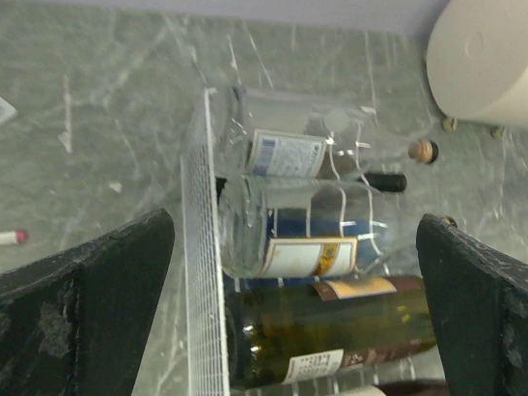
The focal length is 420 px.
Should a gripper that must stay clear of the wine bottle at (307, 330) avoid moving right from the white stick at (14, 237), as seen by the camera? yes
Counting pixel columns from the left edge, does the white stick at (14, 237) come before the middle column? yes
